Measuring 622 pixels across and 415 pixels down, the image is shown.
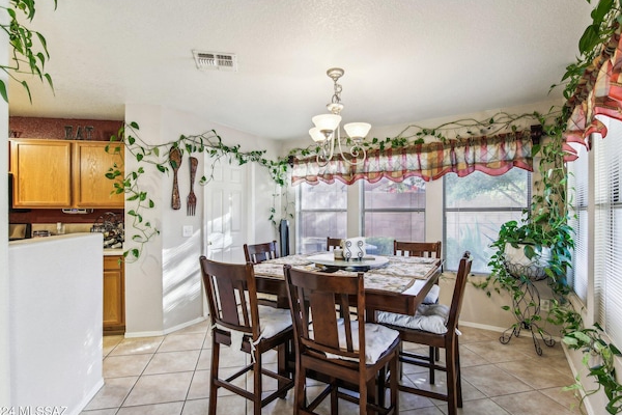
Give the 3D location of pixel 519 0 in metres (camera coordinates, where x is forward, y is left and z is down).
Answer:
(1.74, -1.14, -1.12)

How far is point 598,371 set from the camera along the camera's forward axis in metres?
1.38

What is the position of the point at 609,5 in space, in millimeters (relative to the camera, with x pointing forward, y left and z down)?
(994, -922, -623)

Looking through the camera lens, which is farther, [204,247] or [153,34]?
[204,247]

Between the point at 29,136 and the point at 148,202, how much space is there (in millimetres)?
1904

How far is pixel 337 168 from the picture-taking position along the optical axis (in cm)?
445

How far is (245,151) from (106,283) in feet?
7.61

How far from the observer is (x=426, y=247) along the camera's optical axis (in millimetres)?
3032

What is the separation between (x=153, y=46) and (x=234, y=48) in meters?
0.55

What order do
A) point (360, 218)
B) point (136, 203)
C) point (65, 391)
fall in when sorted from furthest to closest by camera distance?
point (360, 218), point (136, 203), point (65, 391)

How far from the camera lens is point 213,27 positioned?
1.97 m

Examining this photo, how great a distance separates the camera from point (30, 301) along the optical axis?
5.42 ft

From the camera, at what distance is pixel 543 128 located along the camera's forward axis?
3.22m

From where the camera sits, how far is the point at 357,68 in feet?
8.27

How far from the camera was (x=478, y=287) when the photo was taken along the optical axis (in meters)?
3.59

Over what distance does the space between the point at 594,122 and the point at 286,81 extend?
211 cm

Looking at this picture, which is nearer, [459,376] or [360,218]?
[459,376]

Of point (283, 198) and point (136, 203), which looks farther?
point (283, 198)

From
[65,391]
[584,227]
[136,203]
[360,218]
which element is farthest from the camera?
[360,218]

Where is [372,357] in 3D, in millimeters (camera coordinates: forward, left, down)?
(1573, -306, 745)

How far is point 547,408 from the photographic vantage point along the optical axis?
2128 mm

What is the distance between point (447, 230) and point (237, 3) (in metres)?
3.23

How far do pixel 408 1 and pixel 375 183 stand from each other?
269 centimetres
